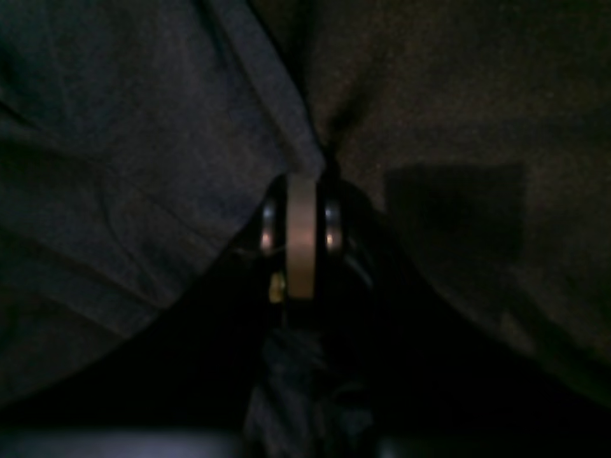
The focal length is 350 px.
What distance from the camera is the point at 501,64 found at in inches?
4.27

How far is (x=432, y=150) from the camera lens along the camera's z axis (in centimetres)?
11.8

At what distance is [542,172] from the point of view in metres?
0.109

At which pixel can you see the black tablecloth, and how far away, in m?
(538,95), 0.107 m

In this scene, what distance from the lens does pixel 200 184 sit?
14.7cm

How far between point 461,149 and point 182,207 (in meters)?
0.111

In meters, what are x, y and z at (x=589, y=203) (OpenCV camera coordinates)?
(0.088, -0.008, 0.106)

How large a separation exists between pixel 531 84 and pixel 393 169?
0.049 metres

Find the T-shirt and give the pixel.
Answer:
(93, 159)

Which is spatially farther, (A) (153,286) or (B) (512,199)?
(A) (153,286)

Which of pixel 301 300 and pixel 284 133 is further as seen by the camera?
pixel 284 133

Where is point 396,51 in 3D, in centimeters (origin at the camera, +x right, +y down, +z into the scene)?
(3.0, -5.9, 11.6)

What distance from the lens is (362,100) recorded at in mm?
122

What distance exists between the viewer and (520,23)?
0.105 m

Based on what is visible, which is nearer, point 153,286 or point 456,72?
point 456,72

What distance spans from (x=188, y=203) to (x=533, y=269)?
0.132 meters

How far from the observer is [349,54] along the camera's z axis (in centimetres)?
11.9

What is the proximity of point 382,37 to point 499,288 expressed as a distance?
93 mm

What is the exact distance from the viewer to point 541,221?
0.364 feet
